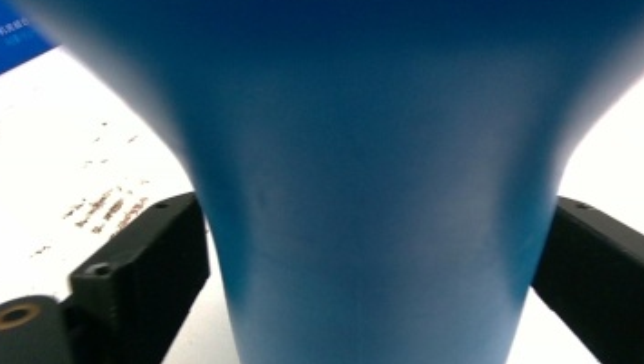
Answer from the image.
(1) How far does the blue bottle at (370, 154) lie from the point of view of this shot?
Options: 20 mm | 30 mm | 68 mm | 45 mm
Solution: 45 mm
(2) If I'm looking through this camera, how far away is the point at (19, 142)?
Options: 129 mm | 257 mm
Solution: 257 mm
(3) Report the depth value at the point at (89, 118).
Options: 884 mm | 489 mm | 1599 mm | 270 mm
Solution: 270 mm
